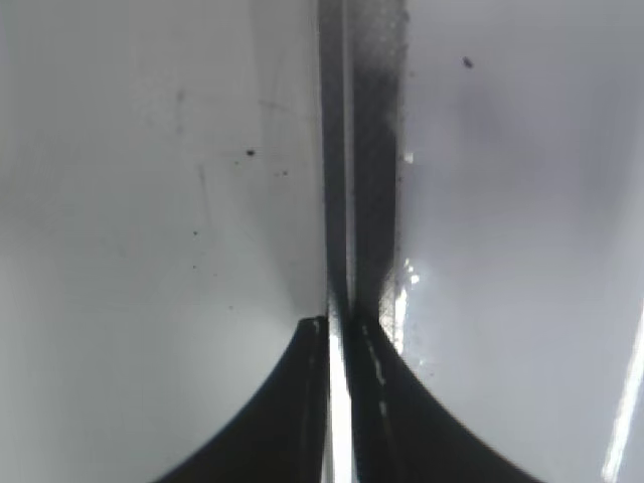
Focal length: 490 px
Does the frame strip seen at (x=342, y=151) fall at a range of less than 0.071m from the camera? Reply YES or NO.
NO
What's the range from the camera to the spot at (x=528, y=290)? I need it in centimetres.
12cm
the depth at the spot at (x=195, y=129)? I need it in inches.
4in
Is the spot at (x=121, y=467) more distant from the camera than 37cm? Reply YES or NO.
NO
